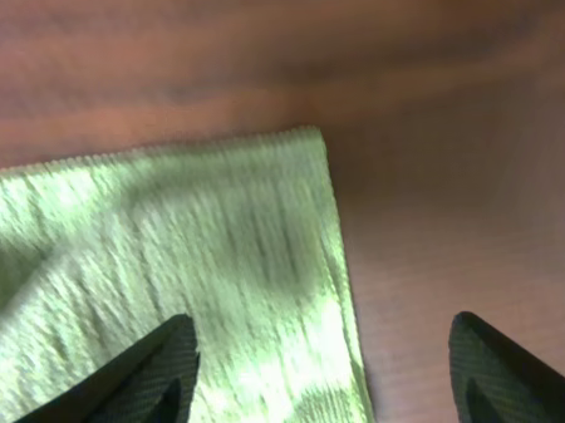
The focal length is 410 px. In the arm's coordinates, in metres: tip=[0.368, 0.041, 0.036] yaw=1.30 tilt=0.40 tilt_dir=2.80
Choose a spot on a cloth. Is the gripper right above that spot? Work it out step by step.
Cloth: pixel (79, 247)
Going straight down, the gripper lands at: (313, 289)
Gap right in the image ≈ -0.081 m
Gap up in the image ≈ 0.015 m
Image right, in the arm's axes = (cos(yaw), sin(yaw)) = (cos(1.30), sin(1.30)) = (0.267, 0.964)
Image up, in the arm's axes = (-sin(yaw), cos(yaw)) = (-0.964, 0.267)
Move = gap right × image right + gap up × image up = -0.081 × (0.267, 0.964) + 0.015 × (-0.964, 0.267) = (-0.036, -0.074) m
New position = tip + move = (0.368, 0.041) + (-0.036, -0.074) = (0.332, -0.033) m
Distance to move = √((-0.036)² + (-0.074)²) = 0.082 m
Lined up (within 0.02 m)? 0.082 ≥ 0.02, so no
